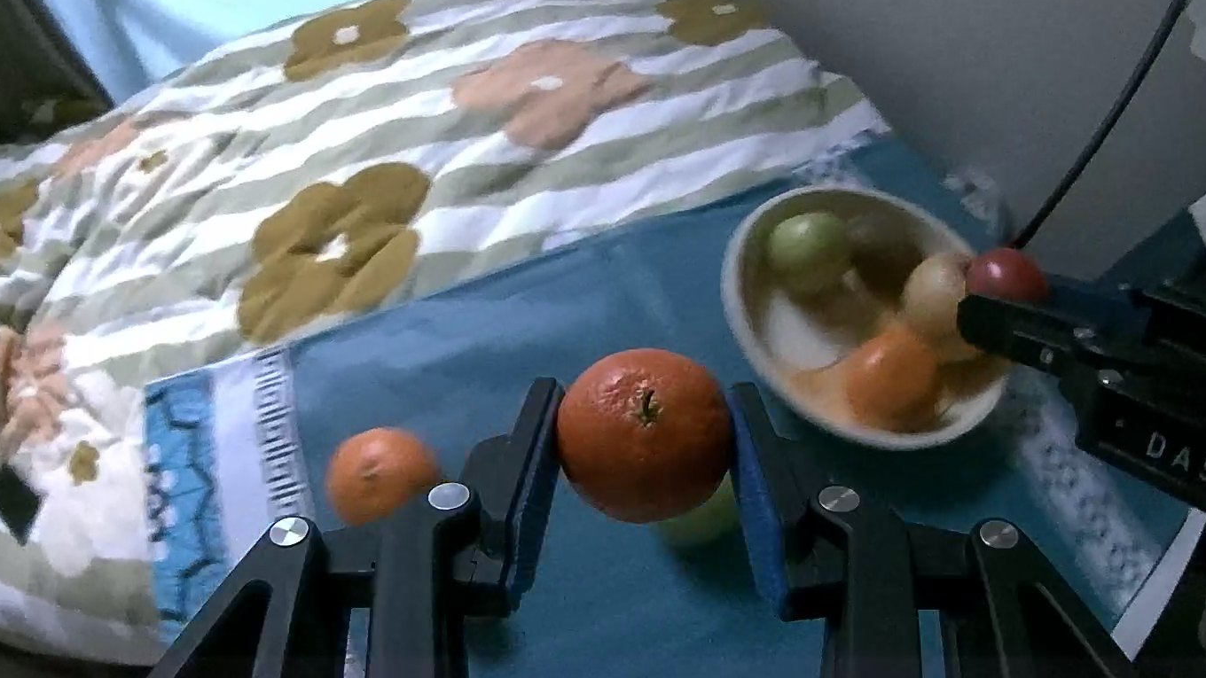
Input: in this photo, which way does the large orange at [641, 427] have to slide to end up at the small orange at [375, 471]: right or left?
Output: left
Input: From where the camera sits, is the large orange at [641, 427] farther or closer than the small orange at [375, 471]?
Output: closer
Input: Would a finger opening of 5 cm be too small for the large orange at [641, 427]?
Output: No.
